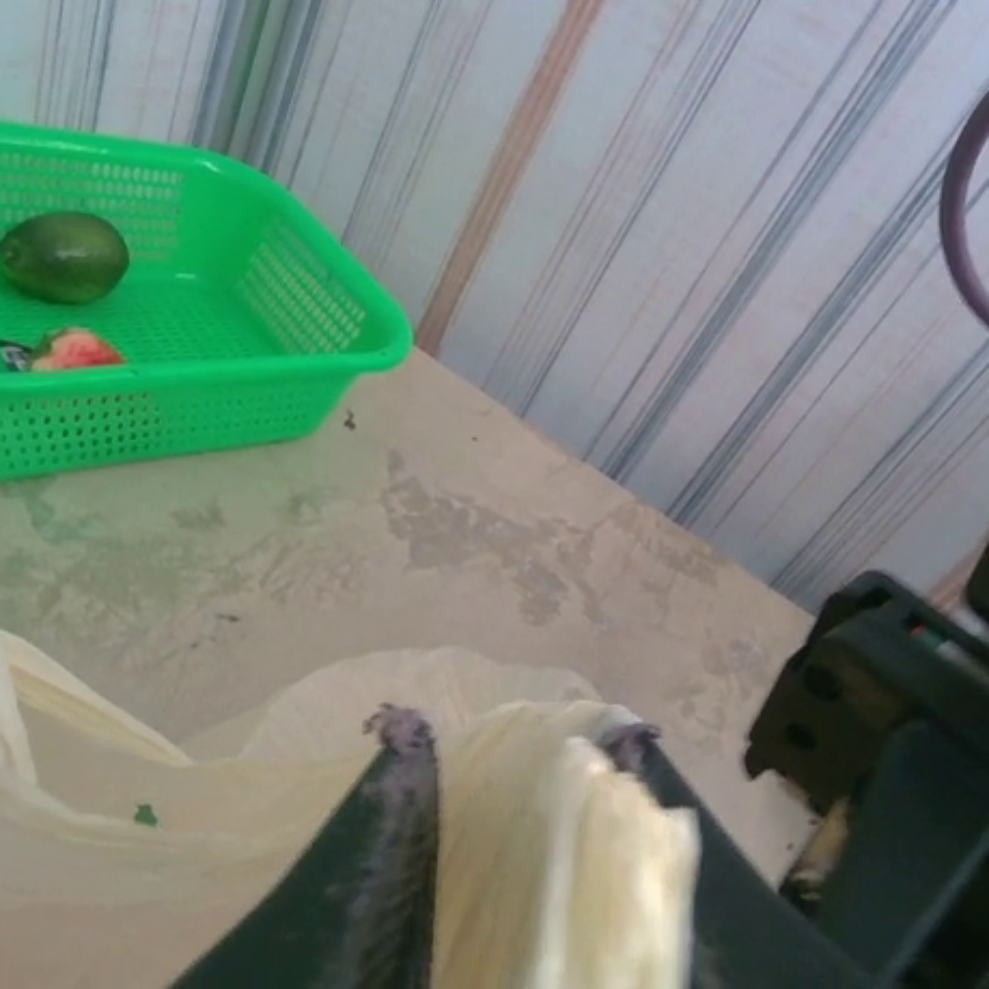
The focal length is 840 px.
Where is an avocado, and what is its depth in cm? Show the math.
Location: (67, 257)
Edge pixels: (63, 212), (63, 302)
Span in the image = 302 - 212 = 90 px
Physical span: about 5.9 cm
Depth = focal length * physical span / span in the image = 840 * 5.9 / 90 = 55.1 cm
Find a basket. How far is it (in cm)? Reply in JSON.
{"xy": [244, 319], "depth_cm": 65.5}
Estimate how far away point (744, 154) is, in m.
0.66
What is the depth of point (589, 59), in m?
0.67
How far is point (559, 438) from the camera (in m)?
0.81
